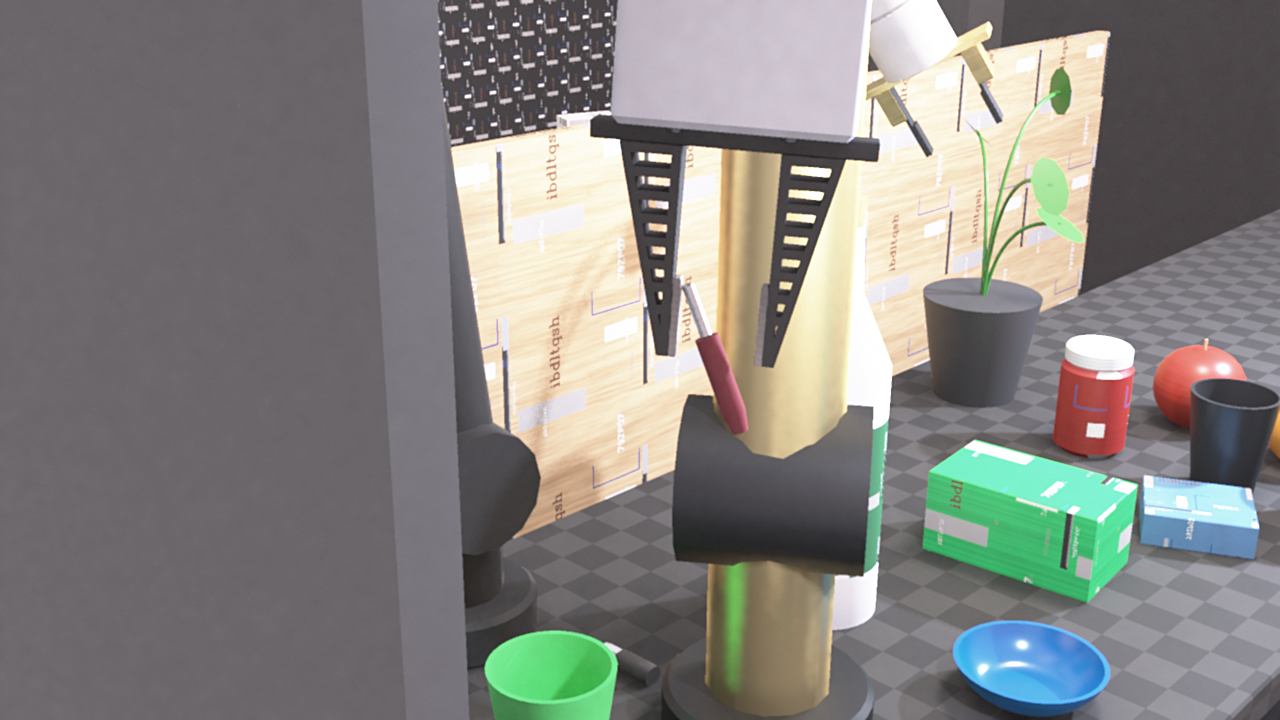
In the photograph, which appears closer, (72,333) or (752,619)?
(72,333)

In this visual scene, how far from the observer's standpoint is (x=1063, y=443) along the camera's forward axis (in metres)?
1.276

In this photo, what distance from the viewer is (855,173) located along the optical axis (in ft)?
2.473

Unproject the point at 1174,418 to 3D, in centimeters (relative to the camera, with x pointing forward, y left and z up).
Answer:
(132.2, -50.0, -5.5)

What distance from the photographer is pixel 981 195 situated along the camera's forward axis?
2109 millimetres

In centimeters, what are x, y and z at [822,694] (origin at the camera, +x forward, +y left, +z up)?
(84.9, -11.0, -20.1)

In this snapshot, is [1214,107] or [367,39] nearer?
[367,39]

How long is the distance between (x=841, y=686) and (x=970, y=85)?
133.7 centimetres

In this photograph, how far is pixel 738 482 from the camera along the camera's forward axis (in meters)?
0.778

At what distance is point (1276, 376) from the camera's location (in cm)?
146.7

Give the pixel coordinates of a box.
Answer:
(1198, 517)

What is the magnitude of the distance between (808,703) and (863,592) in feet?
0.550

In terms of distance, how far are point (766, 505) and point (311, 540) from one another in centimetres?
43.4

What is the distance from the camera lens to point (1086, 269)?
480.7 centimetres

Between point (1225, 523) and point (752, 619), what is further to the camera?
point (1225, 523)

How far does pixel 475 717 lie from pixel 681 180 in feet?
1.814

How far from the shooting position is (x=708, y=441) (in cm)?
78.7

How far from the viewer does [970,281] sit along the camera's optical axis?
142.5 centimetres
